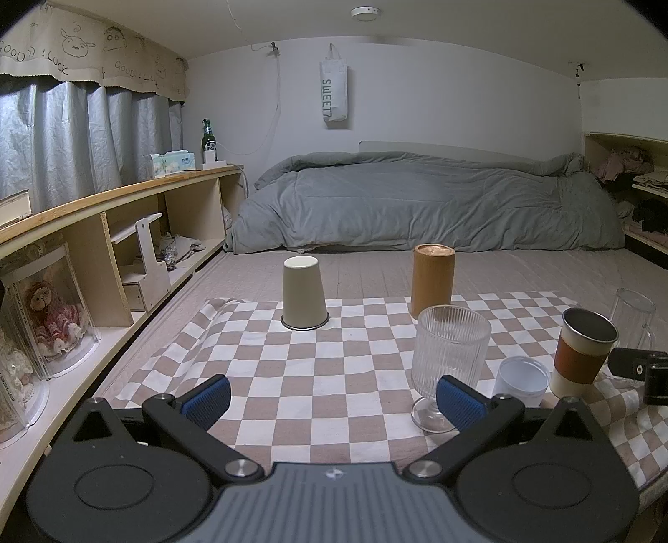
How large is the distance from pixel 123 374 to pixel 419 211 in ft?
3.48

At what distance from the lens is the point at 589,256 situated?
3.340ft

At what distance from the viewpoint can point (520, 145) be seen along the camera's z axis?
1.29m

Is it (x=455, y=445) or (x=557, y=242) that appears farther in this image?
(x=557, y=242)

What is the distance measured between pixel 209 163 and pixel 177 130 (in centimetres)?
35.7

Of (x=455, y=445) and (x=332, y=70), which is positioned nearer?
(x=455, y=445)

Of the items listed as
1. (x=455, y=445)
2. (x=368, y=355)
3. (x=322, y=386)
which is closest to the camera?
(x=455, y=445)

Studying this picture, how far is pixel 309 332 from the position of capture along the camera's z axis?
49.9 cm

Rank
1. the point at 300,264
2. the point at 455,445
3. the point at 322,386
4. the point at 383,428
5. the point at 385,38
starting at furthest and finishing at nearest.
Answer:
the point at 385,38 → the point at 300,264 → the point at 322,386 → the point at 383,428 → the point at 455,445

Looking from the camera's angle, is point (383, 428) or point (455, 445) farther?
point (383, 428)

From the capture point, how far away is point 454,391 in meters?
0.12

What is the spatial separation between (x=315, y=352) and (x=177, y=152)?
0.97 m

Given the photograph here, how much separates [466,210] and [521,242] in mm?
272

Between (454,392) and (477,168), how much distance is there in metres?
1.47

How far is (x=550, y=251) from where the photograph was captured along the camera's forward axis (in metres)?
1.09

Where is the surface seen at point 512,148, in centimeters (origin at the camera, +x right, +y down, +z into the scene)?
(95.0, -82.3, 130.5)

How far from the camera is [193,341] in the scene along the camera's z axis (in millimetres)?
533

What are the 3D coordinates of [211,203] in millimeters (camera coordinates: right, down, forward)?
(-476, -393, 1109)

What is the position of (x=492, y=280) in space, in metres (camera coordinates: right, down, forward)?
(0.479, -0.070, 0.856)

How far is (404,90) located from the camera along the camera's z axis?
3.968 feet

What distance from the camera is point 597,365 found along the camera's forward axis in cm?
26.6

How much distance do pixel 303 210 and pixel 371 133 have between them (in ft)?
1.97

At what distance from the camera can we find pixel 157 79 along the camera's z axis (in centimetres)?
90.7
